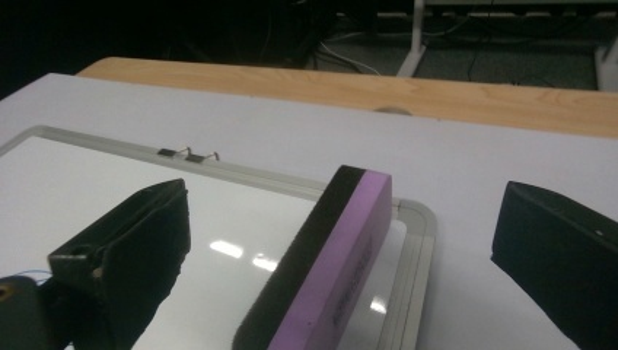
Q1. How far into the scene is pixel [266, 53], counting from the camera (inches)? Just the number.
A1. 63.3

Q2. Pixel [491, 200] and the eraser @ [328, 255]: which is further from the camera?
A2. pixel [491, 200]

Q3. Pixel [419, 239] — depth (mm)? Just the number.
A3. 192

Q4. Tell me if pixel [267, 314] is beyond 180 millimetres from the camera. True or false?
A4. false

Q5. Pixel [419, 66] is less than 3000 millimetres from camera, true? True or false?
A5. true

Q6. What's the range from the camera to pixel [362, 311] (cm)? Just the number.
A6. 17.0

